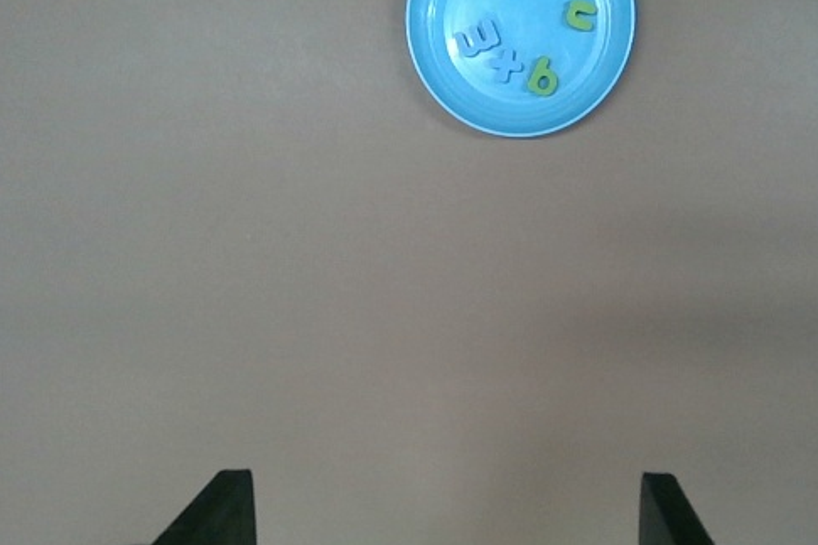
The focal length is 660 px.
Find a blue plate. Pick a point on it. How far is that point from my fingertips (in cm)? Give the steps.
Where the fingertips would meet: pixel (446, 509), depth: about 16.4 cm
Blue plate: pixel (522, 5), depth: about 58.4 cm
Forward = object depth - fingertip depth = 58.4 - 16.4 = 42.0 cm
Right of the fingertips: about 4.1 cm
Down from the fingertips: about -29.2 cm
Straight-line distance = sqrt(forward^2 + right^2 + down^2) = sqrt(42.0^2 + 4.1^2 + (-29.2)^2) = 51.3 cm
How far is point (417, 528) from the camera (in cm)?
69.5
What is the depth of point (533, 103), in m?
0.598
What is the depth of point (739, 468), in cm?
67.0
